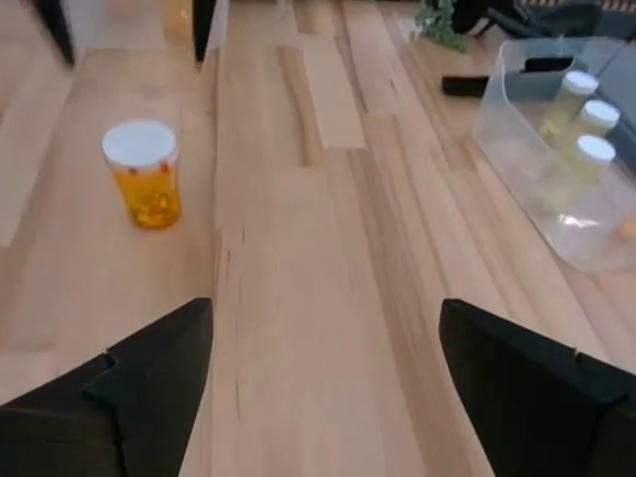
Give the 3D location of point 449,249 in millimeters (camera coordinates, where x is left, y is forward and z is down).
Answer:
(-99, 331, 9)

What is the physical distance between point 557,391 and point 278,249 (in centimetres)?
24.9

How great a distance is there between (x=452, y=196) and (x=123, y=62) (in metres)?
0.35

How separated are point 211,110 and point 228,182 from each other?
96 mm

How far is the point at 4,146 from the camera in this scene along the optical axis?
0.33 metres

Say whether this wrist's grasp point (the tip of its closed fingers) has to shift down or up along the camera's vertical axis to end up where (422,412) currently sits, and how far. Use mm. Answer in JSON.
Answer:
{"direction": "down", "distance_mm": 81}

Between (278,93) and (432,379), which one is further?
(278,93)

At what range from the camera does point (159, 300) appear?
0.886 feet

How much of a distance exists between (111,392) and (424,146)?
0.39 m

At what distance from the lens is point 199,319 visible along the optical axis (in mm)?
91

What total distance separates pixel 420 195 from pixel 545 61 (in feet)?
0.68

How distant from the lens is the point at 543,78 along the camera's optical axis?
44.6cm

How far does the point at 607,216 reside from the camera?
30.2 centimetres

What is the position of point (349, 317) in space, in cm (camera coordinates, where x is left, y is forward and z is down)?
(-2.0, 28.2, 5.2)

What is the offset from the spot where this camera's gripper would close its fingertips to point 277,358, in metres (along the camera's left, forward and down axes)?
(0.029, 0.148, 0.053)

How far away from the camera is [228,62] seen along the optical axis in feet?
1.49

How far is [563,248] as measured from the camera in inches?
13.23

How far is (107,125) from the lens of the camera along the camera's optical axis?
0.37 meters

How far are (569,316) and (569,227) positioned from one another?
6.6 centimetres

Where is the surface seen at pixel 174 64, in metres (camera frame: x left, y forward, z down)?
(0.150, 0.438, -0.181)

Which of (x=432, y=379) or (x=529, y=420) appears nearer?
(x=529, y=420)

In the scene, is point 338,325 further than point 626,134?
No

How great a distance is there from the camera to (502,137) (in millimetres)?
378

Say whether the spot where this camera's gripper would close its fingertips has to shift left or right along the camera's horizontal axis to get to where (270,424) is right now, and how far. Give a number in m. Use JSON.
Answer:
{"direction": "left", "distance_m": 0.030}

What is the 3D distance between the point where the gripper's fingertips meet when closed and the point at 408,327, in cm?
18.7

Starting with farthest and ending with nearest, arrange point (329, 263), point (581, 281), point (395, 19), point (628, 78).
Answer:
point (395, 19) > point (628, 78) > point (581, 281) > point (329, 263)

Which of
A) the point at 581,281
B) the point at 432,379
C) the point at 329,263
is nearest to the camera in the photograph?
the point at 432,379
